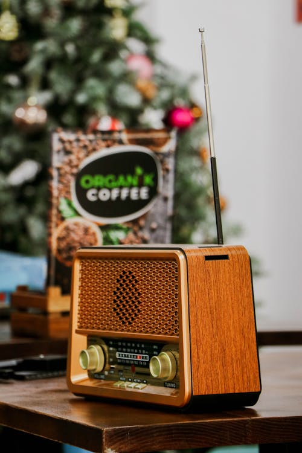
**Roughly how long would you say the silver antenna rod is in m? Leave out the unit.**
0.17

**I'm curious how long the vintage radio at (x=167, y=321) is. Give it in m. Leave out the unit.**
0.29

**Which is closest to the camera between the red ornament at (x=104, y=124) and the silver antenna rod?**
silver antenna rod

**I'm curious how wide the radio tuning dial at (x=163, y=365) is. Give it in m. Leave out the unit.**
0.02

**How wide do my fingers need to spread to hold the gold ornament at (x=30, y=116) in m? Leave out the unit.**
0.06

